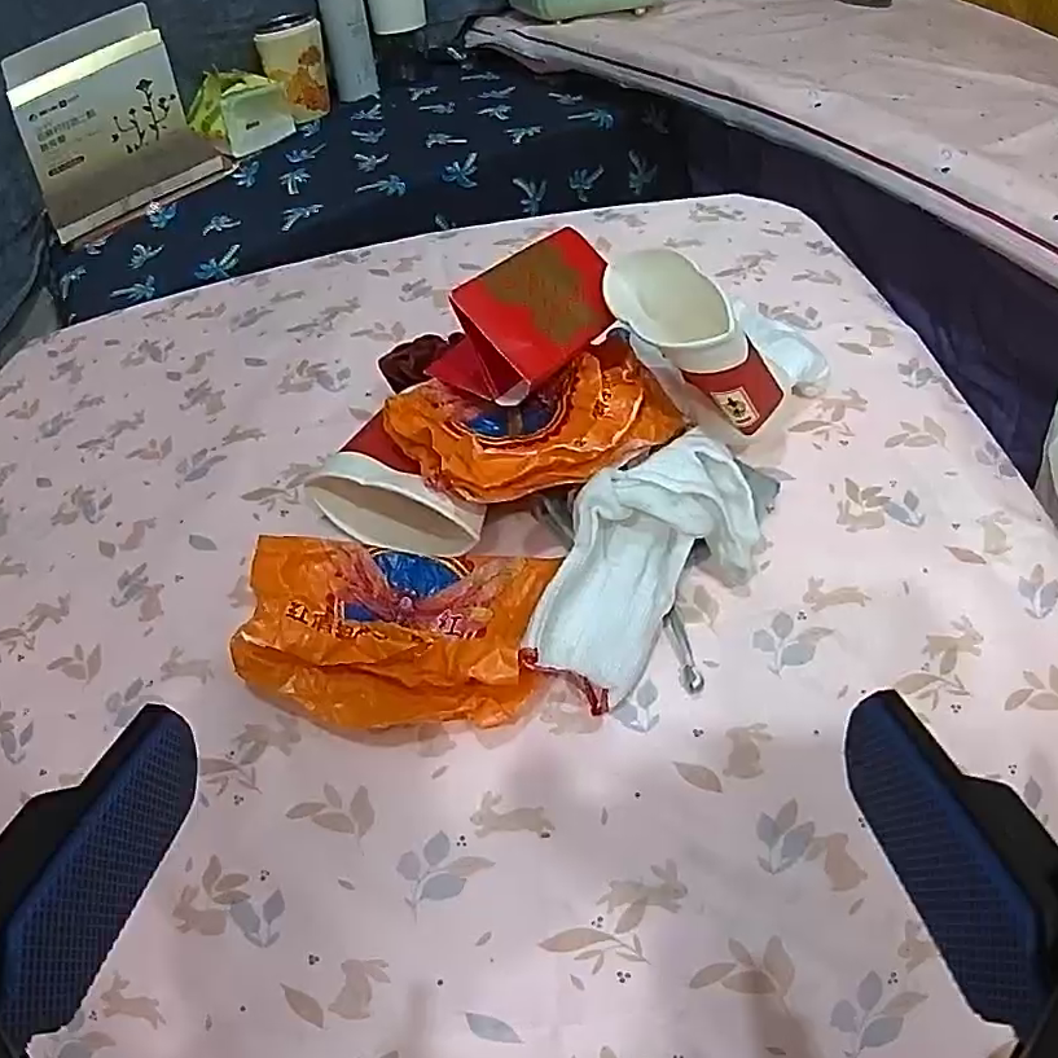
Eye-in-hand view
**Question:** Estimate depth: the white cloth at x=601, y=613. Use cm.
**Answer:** 29.6

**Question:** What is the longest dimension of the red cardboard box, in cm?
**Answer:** 9.8

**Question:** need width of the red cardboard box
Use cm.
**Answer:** 5.6

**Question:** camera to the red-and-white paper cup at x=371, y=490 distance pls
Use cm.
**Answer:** 36.2

